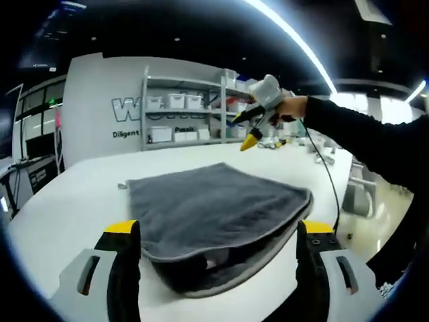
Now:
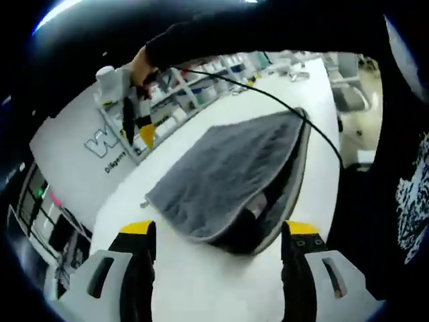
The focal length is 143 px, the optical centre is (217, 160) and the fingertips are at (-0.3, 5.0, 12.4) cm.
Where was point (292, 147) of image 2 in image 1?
[280, 224]
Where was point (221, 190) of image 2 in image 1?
[193, 223]
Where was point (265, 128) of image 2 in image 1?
[266, 193]
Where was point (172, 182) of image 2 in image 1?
[158, 187]
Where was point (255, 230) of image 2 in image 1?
[199, 278]
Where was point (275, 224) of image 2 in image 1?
[220, 284]
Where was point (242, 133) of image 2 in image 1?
[244, 187]
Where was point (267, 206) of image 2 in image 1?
[223, 265]
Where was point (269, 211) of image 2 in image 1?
[222, 270]
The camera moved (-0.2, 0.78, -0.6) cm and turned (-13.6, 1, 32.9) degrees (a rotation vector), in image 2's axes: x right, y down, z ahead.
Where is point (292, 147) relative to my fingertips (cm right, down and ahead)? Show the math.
Same point in image 1: (280, 224)
Lens distortion: too large to triangulate
Depth ≈ 19.5 cm
Right of the camera ≈ 11.5 cm
Down from the camera ≈ -2.0 cm
Offset = (right, down, depth) - fingertips = (11.5, -2.0, 19.5) - (-0.3, 5.0, 12.4) = (11.8, -7.0, 7.1) cm
Between the fingers? no
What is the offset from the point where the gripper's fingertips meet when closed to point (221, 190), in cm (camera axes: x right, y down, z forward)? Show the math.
Same point in image 1: (193, 223)
Lens distortion: small
Without the rotation = (193, 223) rotated by (13.6, -1, -32.9) degrees = (219, 191)
Shift in x = 219 - 221 = -2 px, too small to triangulate
Depth ≈ 21.3 cm
Right of the camera = (x - centre x) * depth / focal length = (221 - 217) * 21.3 / 143 = 0.6 cm
Down from the camera = (y - centre y) * depth / focal length = (190 - 160) * 21.3 / 143 = 4.5 cm
Offset = (right, down, depth) - fingertips = (0.6, 4.5, 21.3) - (-0.3, 5.0, 12.4) = (0.9, -0.5, 8.9) cm
Between the fingers? no
